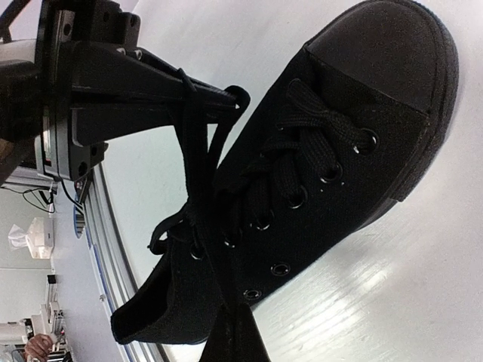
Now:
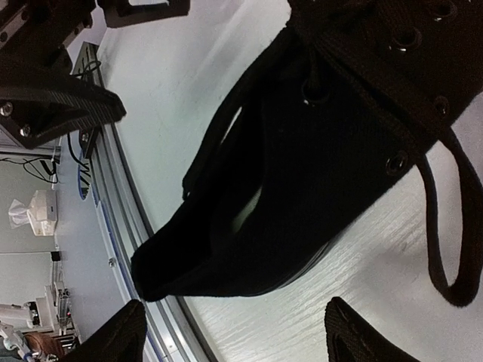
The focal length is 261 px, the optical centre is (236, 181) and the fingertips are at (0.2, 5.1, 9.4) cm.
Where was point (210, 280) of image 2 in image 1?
[156, 336]
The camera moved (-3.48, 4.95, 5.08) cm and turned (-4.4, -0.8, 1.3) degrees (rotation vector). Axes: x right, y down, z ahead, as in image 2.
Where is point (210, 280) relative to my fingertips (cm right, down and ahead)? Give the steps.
Same point in image 1: (156, 336)
Lens distortion: too large to triangulate
Depth by eye ≈ 8.7 cm
Right of the camera ≈ -0.9 cm
Down from the camera ≈ 3.5 cm
Offset = (right, down, depth) - fingertips = (-0.9, 3.5, 8.7) - (0.2, 5.1, 9.4) = (-1.1, -1.6, -0.7) cm
Between the fingers? no
